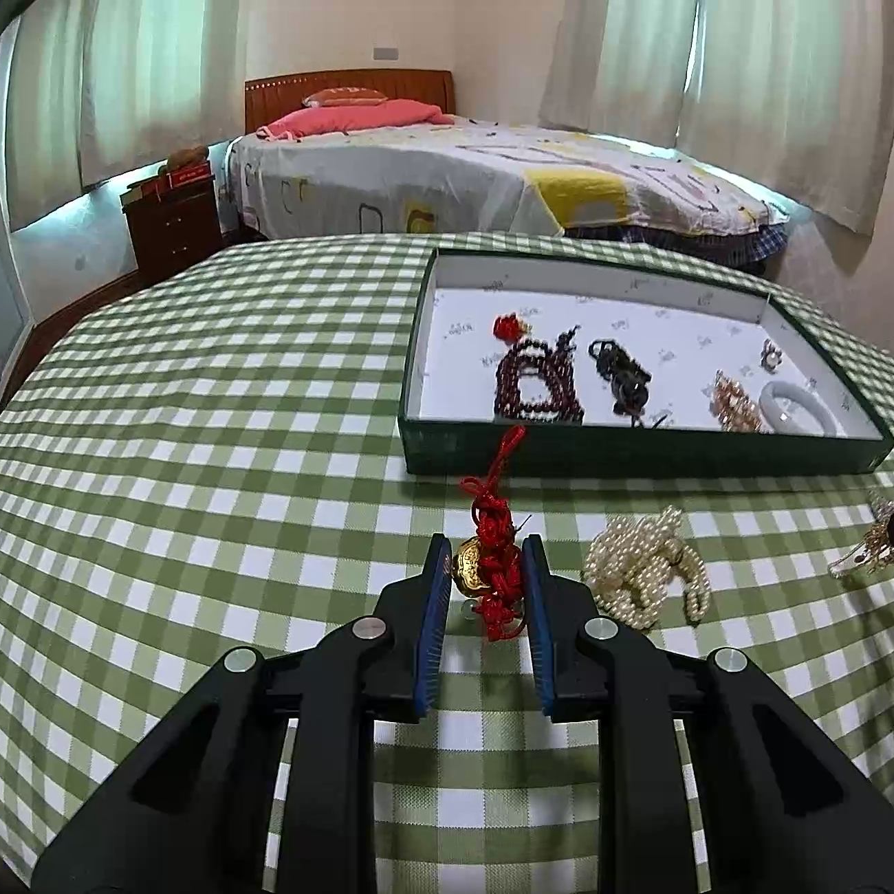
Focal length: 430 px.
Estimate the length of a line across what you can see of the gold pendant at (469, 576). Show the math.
Real size: about 1.7 cm
Edge pixels: (462, 543), (474, 596)
Size in pixels = sqrt((474 - 462)^2 + (596 - 543)^2) = 54 px
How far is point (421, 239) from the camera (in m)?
0.421
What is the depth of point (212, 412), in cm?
21.3
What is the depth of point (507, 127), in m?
1.668
